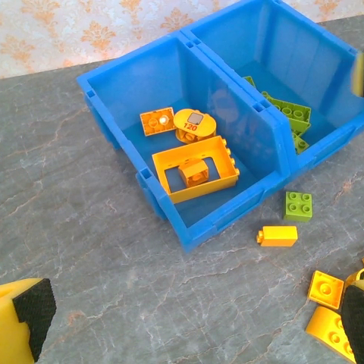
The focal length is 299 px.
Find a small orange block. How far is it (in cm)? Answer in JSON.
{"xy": [277, 237], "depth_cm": 34.1}
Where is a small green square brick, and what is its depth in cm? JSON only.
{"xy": [298, 206], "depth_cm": 37.1}
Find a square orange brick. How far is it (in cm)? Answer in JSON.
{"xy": [156, 122], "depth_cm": 43.8}
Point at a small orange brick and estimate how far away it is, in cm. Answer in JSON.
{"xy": [194, 173], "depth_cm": 38.1}
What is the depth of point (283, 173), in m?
0.347
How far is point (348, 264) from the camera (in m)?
0.352
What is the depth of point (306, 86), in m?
0.453
